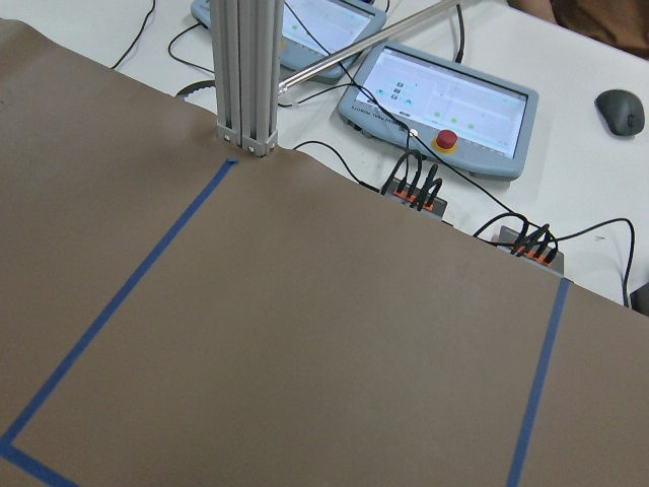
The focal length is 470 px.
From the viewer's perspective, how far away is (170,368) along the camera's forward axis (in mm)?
422

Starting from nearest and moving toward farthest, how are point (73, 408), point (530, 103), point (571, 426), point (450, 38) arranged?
point (73, 408) < point (571, 426) < point (530, 103) < point (450, 38)

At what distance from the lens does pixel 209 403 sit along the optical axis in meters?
0.410

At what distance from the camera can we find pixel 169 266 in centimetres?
47.3

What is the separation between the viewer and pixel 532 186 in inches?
28.74

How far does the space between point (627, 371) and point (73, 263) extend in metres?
0.566

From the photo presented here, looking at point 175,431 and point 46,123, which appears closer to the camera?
point 175,431

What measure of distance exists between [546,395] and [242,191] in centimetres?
37.7

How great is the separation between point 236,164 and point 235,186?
0.031m

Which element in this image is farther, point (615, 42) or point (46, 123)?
point (615, 42)

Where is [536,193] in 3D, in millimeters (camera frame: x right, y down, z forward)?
(326, -75, 724)

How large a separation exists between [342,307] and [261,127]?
0.714 feet

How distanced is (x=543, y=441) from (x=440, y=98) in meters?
0.537

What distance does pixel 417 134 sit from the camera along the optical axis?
713 millimetres

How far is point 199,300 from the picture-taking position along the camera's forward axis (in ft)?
1.502

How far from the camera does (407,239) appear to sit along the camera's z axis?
0.524m

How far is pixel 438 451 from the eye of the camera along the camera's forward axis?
413 millimetres

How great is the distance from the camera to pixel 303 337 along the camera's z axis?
17.80 inches

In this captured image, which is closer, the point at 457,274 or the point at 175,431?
the point at 175,431

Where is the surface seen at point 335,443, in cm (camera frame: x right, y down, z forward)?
(0.8, 17.5, 40.6)

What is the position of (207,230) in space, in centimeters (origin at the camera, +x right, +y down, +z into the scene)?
(-12.6, -1.2, 49.9)

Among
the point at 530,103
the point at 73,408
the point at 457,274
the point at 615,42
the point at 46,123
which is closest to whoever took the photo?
the point at 73,408

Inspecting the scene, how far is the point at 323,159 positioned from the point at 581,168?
424 millimetres
